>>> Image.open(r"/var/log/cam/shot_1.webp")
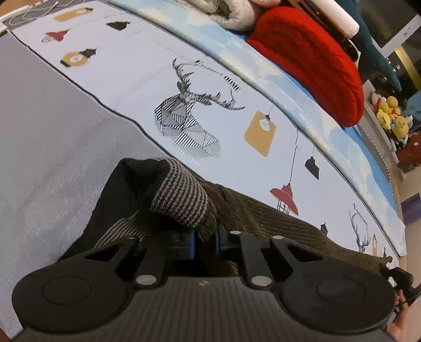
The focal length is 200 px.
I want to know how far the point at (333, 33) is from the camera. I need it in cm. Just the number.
48.1
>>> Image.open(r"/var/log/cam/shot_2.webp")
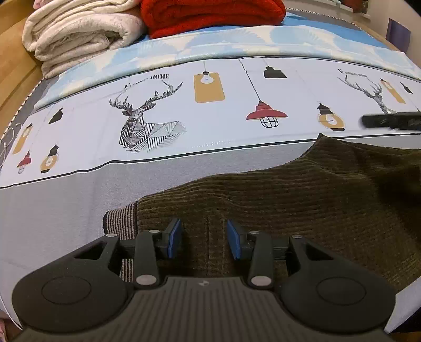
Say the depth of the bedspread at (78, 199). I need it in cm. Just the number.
28.3
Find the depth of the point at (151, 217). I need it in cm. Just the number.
18.1
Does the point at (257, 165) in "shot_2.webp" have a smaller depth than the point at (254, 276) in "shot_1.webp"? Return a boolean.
false
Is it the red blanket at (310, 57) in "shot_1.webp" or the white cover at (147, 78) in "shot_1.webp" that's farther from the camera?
red blanket
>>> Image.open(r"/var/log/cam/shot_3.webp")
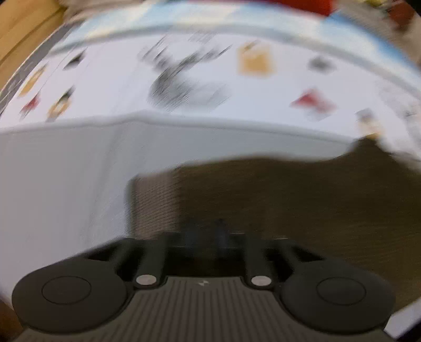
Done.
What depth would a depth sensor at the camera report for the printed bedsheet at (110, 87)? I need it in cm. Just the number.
30.0
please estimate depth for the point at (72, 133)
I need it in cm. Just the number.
26.0
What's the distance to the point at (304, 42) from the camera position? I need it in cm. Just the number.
37.7
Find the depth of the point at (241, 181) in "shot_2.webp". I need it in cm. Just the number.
21.5
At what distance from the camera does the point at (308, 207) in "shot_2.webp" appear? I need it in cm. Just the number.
20.4
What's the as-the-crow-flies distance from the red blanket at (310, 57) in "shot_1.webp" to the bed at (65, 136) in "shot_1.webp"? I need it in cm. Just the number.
74.2
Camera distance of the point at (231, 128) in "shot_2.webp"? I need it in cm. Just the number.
32.5
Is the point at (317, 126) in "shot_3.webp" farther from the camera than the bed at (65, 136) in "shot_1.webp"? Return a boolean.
true
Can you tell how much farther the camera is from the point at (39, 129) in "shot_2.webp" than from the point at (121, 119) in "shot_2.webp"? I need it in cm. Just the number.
5.7
